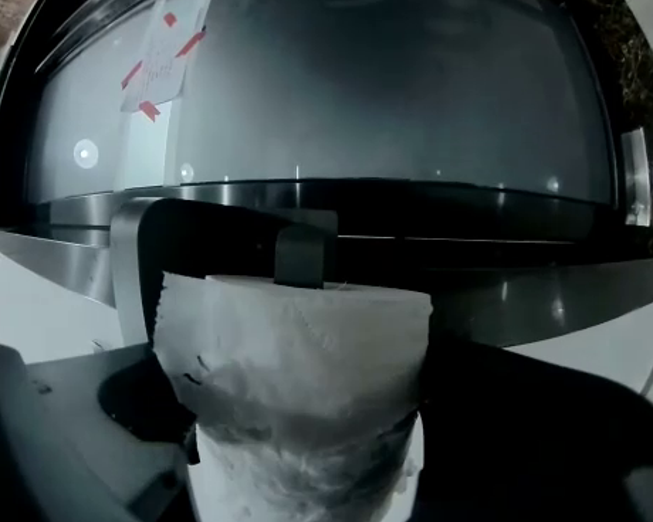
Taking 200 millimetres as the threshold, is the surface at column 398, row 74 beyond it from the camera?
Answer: Yep
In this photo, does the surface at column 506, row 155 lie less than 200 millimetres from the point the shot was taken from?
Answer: Nope
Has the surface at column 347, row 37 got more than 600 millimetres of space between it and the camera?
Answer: Nope
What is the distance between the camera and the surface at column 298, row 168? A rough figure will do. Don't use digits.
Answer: Three hundred sixty-two millimetres
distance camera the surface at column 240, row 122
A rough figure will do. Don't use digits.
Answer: Three hundred forty-nine millimetres
